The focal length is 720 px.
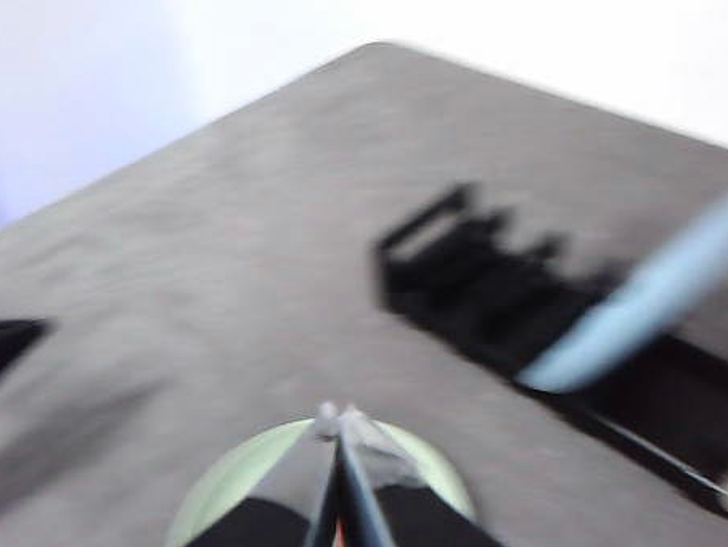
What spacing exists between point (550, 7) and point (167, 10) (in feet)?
2.478

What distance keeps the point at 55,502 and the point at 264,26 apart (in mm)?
946

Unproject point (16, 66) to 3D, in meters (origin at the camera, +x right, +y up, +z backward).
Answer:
(-0.618, 0.368, -1.286)

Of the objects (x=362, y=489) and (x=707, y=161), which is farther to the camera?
(x=707, y=161)

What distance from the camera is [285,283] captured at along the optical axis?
2.361ft

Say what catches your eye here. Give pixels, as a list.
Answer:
- green plate (232, 494)

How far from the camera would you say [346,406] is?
23.41 inches

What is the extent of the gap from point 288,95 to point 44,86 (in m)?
0.572

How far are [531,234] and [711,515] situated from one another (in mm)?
320

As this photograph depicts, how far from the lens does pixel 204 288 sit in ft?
2.389

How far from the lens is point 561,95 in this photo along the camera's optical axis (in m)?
0.928

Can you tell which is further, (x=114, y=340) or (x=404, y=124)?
(x=404, y=124)

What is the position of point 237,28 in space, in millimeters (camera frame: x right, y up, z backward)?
(-233, 450, -1337)

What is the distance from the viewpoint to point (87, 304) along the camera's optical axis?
0.732 meters

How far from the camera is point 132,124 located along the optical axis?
1.425m

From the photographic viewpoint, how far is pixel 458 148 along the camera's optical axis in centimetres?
86.5

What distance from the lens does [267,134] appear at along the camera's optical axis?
3.115 ft

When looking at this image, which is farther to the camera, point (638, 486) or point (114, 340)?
point (114, 340)
